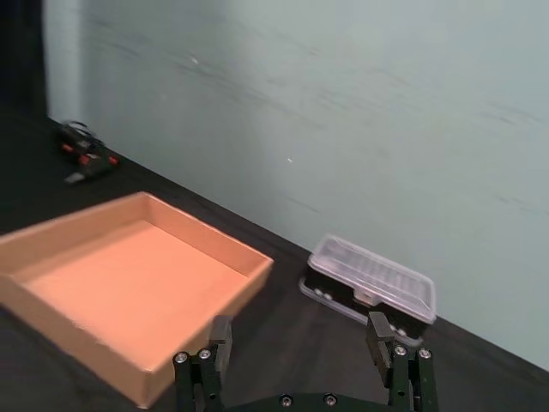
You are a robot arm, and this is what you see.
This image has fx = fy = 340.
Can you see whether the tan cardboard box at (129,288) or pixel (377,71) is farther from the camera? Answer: It's pixel (377,71).
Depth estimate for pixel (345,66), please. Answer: About 69 cm.
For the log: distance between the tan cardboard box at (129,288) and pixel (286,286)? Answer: I get 19 cm.
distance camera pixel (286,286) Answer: It's roughly 43 cm from the lens.
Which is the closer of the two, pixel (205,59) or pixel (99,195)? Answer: The nearer one is pixel (99,195).
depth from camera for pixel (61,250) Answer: 36 cm.
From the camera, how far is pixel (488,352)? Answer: About 43 cm from the camera.
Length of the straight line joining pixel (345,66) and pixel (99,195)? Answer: Roughly 52 cm in a straight line.
